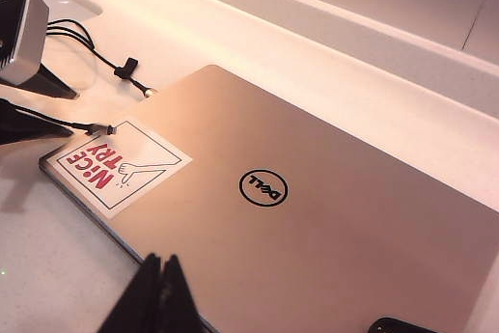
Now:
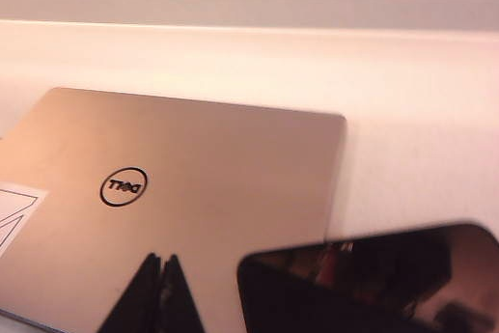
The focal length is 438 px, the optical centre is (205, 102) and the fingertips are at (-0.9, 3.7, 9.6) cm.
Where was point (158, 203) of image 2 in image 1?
[293, 219]
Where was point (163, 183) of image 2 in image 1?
[301, 202]
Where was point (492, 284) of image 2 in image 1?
out of view
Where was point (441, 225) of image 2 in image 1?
out of view
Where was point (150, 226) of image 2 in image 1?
[280, 237]
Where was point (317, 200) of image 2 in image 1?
[463, 294]
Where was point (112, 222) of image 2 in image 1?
[245, 216]
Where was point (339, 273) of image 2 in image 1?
out of view
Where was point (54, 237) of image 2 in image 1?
[190, 204]
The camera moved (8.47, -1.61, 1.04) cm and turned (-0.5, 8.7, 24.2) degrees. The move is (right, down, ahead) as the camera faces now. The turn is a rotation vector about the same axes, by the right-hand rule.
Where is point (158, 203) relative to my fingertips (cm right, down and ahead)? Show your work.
In image 1: (293, 219)
Lens distortion: small
With the camera's turn undone = (293, 219) rotated by (0.5, -8.7, -24.2) degrees = (265, 181)
Disparity in x = 265 - 158 = 107 px
Pixels from centre = 265 - 205 = 60 px
Depth = (focal length * move right - pixels from centre * move ahead) / disparity = (438 * 8.47 - 60 * 1.04) / 107 = (3709.86 - 62.4) / 107 = 3647.46 / 107 = 34.1 cm
Right of the camera = (x - centre x) * depth / focal length = (158 - 205) * 34.1 / 438 = -3.7 cm
Down from the camera = (y - centre y) * depth / focal length = (203 - 102) * 34.1 / 438 = 7.9 cm
From the fingertips = (right, down, depth) - fingertips = (-3.7, 7.9, 34.1) - (-0.9, 3.7, 9.6) = (-2.8, 4.2, 24.5) cm
If I closed now, would that point be between the fingertips? no
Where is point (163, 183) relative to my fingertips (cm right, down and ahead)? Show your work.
In image 1: (301, 202)
Lens distortion: small
With the camera's turn undone = (301, 202) rotated by (0.5, -8.7, -24.2) degrees = (265, 162)
Disparity in x = 265 - 163 = 102 px
Pixels from centre = 265 - 205 = 60 px
Depth = (focal length * move right - pixels from centre * move ahead) / disparity = (438 * 8.47 - 60 * 1.04) / 102 = (3709.86 - 62.4) / 102 = 3647.46 / 102 = 35.8 cm
Right of the camera = (x - centre x) * depth / focal length = (163 - 205) * 35.8 / 438 = -3.4 cm
Down from the camera = (y - centre y) * depth / focal length = (183 - 102) * 35.8 / 438 = 6.6 cm
From the fingertips = (right, down, depth) - fingertips = (-3.4, 6.6, 35.8) - (-0.9, 3.7, 9.6) = (-2.5, 2.9, 26.2) cm
If I closed now, would that point be between the fingertips? no
